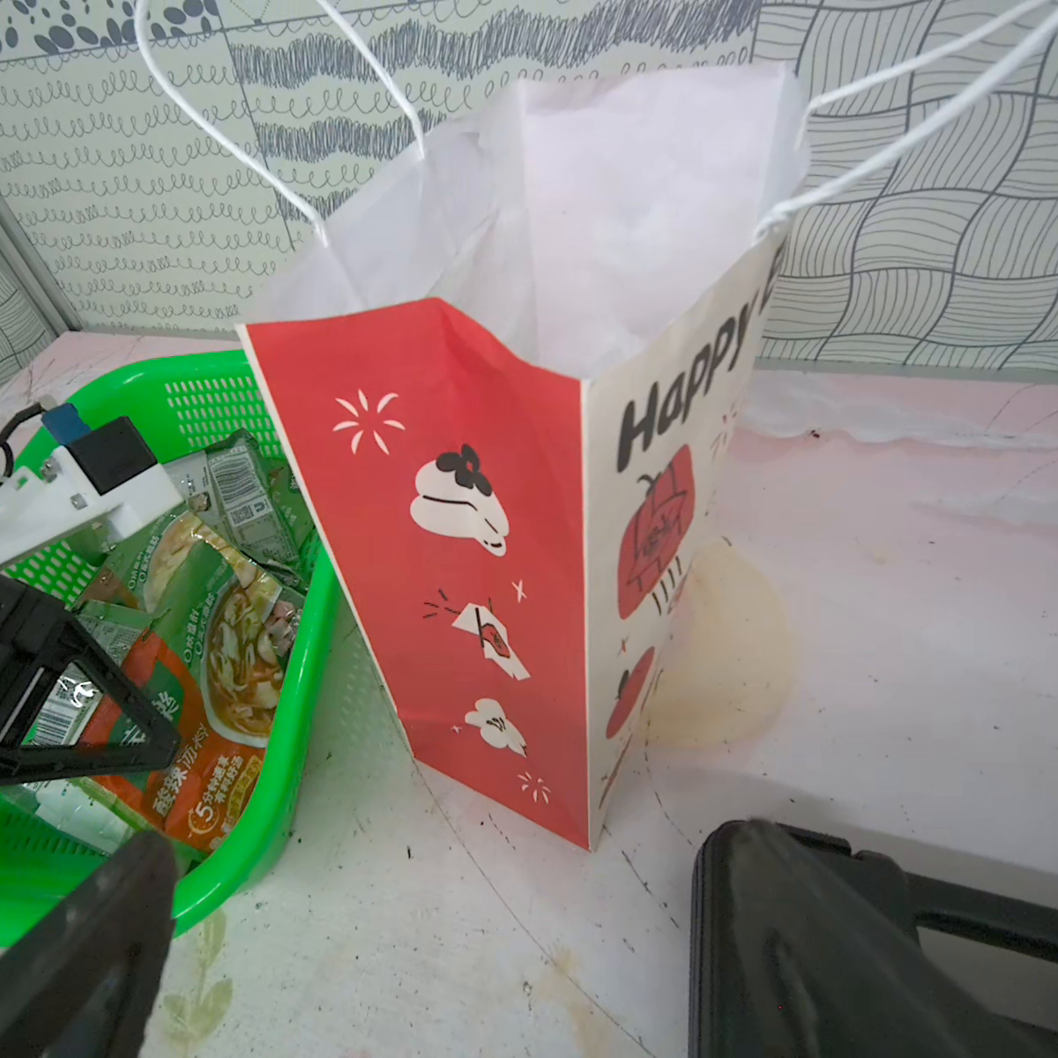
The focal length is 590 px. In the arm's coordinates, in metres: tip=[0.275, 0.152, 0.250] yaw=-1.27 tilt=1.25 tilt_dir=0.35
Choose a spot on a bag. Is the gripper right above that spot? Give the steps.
Bag: pixel (431, 548)
Going straight down, the gripper lands at: (523, 1045)
Gap right in the picture: about -0.015 m
Gap up in the picture: about 0.111 m
Picture right, in the arm's axes = (cos(yaw), sin(yaw)) = (cos(-1.27), sin(-1.27)) = (0.296, -0.955)
Picture up, in the arm's axes = (-sin(yaw), cos(yaw)) = (0.955, 0.296)
Move = gap right * picture right + gap up * picture up = -0.015 * (0.296, -0.955) + 0.111 * (0.955, 0.296) = (0.102, 0.047) m
New position = tip + move = (0.275, 0.152) + (0.102, 0.047) = (0.377, 0.199) m
Distance to move = sqrt(0.102^2 + 0.047^2) = 0.112 m
Lined up (within 0.02 m)? 0.112 >= 0.02, so no
